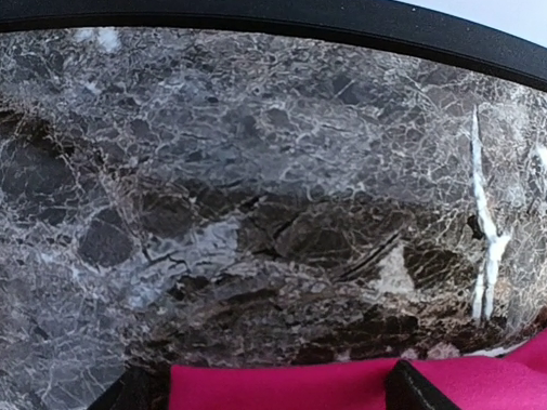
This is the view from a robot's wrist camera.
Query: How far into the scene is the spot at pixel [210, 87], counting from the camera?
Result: 0.104 m
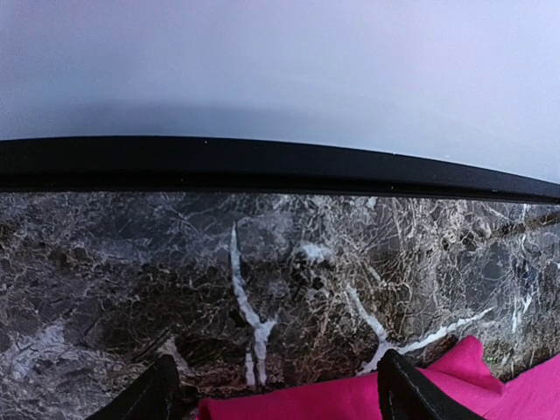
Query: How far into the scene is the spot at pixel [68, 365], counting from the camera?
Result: 0.095 m
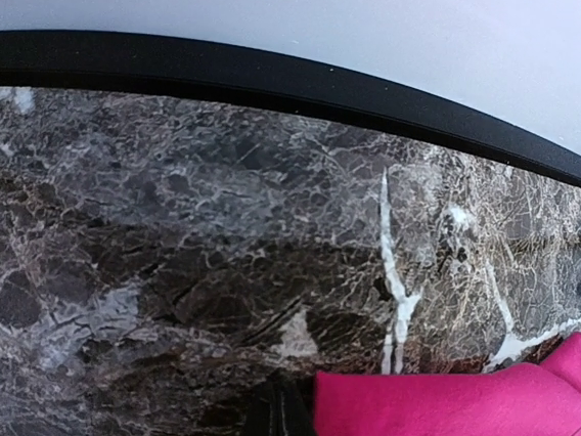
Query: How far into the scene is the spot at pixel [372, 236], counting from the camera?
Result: 0.115 m
